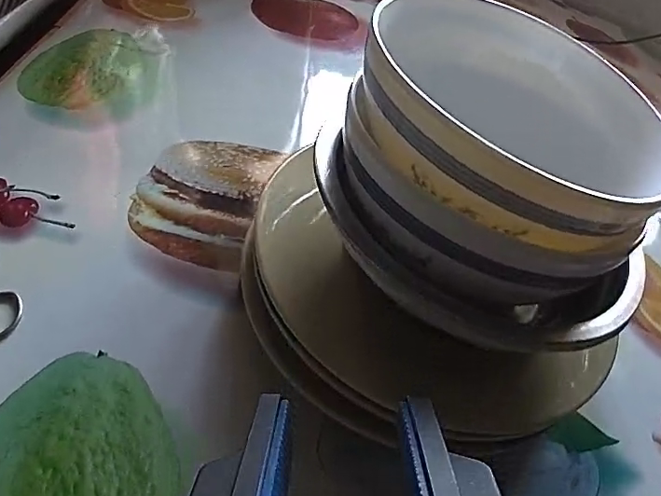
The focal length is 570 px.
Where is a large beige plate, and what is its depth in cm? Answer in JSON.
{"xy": [360, 338], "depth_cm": 17.8}
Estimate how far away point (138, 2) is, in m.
0.365
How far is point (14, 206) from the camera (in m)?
0.219
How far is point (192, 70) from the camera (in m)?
0.316
